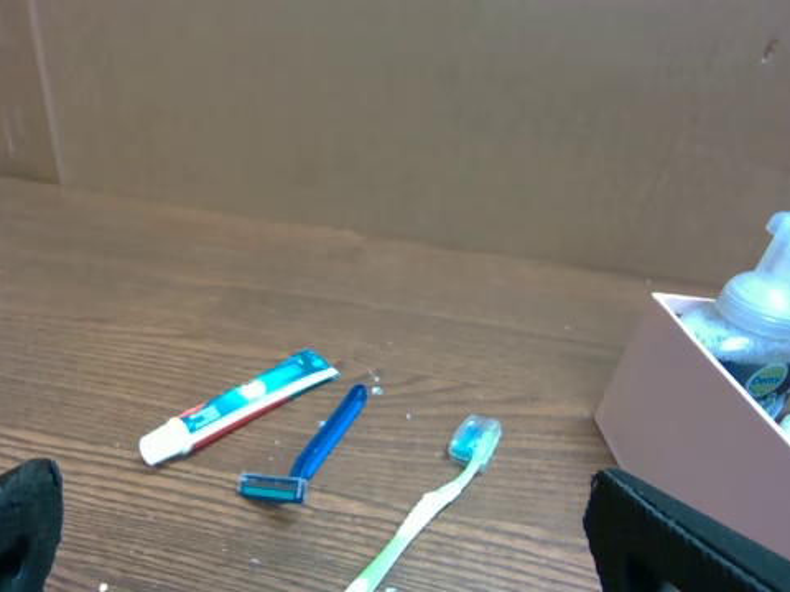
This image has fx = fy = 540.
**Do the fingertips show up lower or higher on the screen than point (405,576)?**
higher

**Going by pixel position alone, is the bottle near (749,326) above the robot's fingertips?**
yes

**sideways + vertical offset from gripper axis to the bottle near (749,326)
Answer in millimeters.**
right by 221 millimeters and down by 64 millimeters

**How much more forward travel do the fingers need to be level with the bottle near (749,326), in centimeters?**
17.4 centimeters

